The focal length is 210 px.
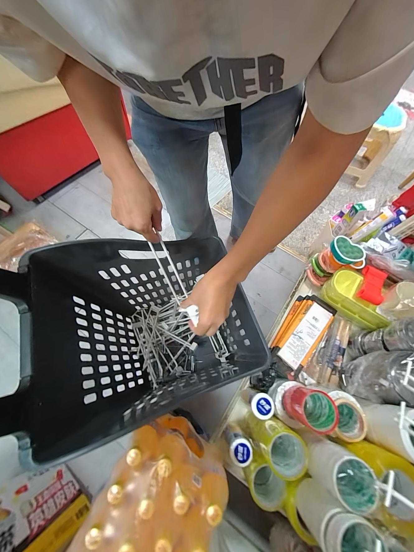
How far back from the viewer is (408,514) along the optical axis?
0.408 m

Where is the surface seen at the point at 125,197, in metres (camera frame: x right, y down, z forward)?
(-0.130, -0.125, 0.329)

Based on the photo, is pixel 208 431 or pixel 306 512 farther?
pixel 208 431

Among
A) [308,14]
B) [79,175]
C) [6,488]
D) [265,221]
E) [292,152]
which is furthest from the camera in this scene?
[79,175]

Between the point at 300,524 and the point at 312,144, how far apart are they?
0.722 meters

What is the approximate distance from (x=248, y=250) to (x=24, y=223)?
4.338 ft

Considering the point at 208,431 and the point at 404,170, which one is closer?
the point at 208,431

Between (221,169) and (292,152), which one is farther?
(221,169)

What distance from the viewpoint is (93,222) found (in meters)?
1.178

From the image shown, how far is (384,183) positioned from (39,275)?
190.6 cm

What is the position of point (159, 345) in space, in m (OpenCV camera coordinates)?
(-0.182, 0.267, 0.795)

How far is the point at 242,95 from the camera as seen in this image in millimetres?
201

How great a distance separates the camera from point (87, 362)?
19.32 inches

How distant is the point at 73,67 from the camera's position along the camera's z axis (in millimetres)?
266

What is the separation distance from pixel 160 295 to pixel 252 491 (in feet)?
2.030

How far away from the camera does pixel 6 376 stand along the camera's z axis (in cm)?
88.7

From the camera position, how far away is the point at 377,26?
0.453 feet

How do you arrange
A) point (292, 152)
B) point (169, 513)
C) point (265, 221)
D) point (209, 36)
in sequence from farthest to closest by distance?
1. point (169, 513)
2. point (265, 221)
3. point (292, 152)
4. point (209, 36)

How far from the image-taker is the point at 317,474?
17.76 inches

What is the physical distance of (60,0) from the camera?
14.7cm

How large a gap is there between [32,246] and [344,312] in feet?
4.779

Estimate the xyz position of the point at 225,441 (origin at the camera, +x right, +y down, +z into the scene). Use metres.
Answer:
(0.059, 0.523, 0.655)

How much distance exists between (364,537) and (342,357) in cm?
46.4
